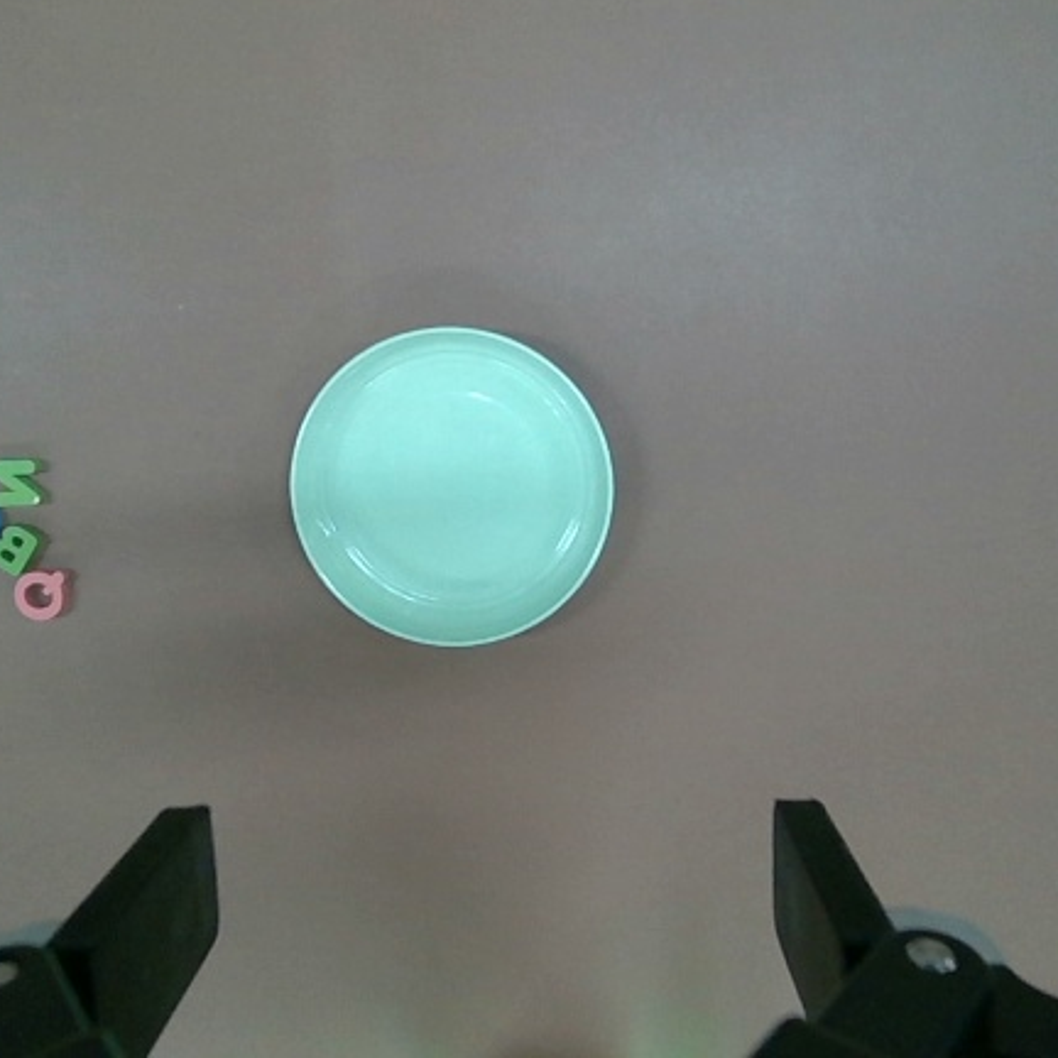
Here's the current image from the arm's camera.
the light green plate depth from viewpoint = 0.603 m
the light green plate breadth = 0.197 m
